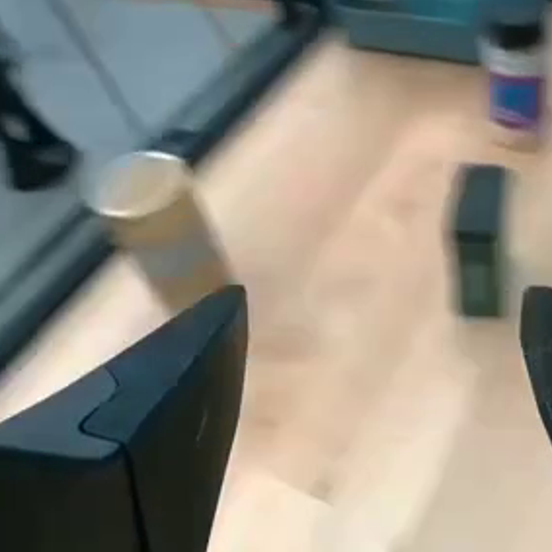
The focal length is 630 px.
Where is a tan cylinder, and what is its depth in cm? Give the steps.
Pixel: (143, 197)
Endpoints: (124, 249), (200, 205)
Apparent size = √((200 - 124)² + (249 - 205)²) = 88 px
Real size ≈ 5.3 cm
Distance from the camera = focal length · real size / apparent size = 630 · 5.3 / 88 = 37.9 cm
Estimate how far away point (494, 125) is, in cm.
50.2
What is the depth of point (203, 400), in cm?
8.1
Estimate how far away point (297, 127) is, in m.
0.579
